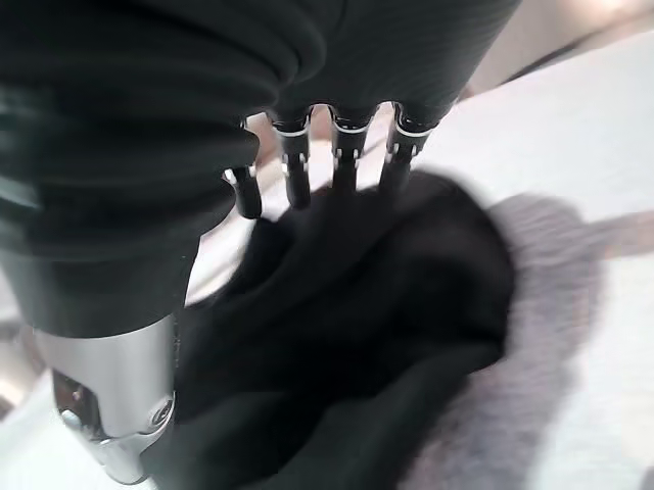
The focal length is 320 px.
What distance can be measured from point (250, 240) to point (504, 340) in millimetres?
124

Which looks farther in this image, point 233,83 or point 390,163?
point 390,163

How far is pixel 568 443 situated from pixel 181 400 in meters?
0.149

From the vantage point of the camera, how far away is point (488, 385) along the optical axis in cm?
13.9

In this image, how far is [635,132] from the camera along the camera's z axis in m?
0.190

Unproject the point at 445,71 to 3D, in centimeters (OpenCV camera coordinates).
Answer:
(3.3, -4.7, 8.0)

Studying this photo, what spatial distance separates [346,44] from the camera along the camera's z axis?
6.7 cm

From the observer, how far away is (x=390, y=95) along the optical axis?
0.285 ft

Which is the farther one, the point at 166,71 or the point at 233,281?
the point at 233,281

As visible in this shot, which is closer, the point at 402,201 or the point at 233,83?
the point at 233,83

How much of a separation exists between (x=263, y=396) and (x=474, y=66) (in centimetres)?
13.5

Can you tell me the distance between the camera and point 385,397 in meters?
0.129

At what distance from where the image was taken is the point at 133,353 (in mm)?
71

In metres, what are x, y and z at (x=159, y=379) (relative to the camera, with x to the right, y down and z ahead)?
(-0.037, 0.029, 0.079)

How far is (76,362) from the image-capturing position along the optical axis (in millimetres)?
67

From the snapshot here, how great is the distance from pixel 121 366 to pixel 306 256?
0.305ft

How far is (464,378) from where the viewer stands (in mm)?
133

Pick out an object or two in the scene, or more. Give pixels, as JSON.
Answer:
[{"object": "dark cloth", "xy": [377, 296]}]
